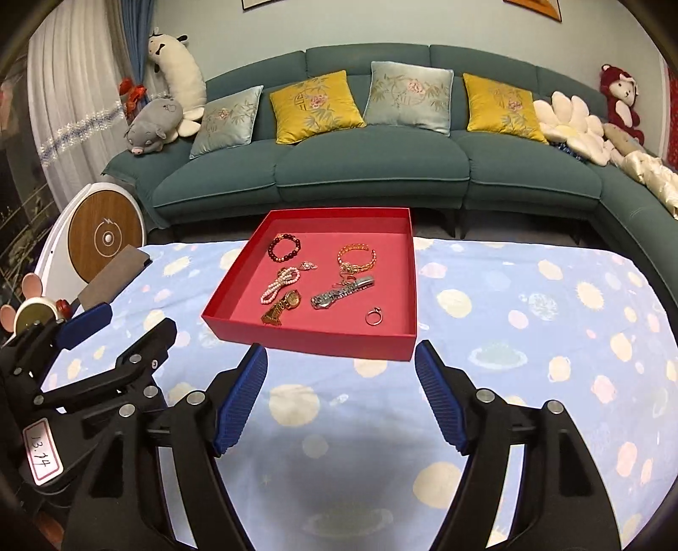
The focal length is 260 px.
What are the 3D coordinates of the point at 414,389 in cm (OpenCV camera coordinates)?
(7.4, 11.3, 23.5)

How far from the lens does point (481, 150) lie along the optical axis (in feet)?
2.588

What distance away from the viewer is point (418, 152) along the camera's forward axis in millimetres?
816

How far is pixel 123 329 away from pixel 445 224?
3.917 feet

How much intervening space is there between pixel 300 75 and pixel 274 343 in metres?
1.521

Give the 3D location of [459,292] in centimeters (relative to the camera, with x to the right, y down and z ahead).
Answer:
(15.8, 2.3, 31.8)

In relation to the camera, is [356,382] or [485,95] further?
[485,95]

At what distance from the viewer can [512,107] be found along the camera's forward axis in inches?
33.36

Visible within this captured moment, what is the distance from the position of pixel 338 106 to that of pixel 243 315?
1115mm

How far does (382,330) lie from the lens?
293 millimetres

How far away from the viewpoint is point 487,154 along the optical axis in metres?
0.770

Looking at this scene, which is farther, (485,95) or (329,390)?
(485,95)

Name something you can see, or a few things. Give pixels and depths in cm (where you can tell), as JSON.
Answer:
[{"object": "gold watch", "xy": [284, 307], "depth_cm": 33.5}, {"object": "dark bead bracelet", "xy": [284, 248]}, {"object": "silver watch", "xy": [341, 293], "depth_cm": 34.0}, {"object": "ring", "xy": [375, 316]}, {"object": "pearl strand", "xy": [280, 284]}, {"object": "gold bracelet", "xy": [357, 258]}]

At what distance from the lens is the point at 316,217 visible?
0.435 m

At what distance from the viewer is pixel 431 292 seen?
32.6 cm

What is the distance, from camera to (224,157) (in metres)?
1.033

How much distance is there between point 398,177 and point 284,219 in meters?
0.527

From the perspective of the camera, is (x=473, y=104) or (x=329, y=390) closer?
(x=329, y=390)
